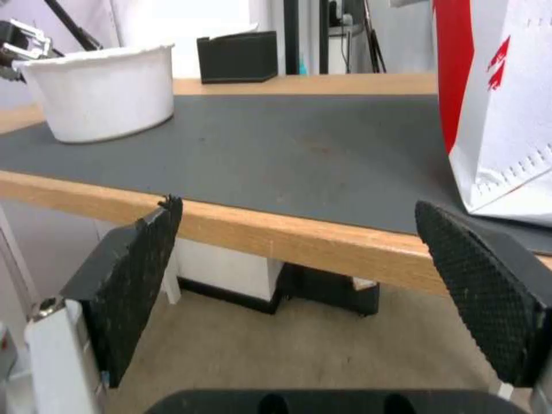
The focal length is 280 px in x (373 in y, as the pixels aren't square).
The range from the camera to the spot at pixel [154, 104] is 46.1 cm.
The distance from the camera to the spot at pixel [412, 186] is 26.7 cm.
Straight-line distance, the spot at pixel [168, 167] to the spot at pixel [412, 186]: 27.4 cm.
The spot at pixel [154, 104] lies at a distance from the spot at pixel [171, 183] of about 20.4 cm.
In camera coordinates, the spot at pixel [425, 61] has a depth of 256.6 cm.
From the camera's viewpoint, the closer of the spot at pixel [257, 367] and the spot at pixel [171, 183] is the spot at pixel [171, 183].
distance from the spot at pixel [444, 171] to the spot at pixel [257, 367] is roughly 93.6 cm
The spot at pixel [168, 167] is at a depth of 34.2 cm.
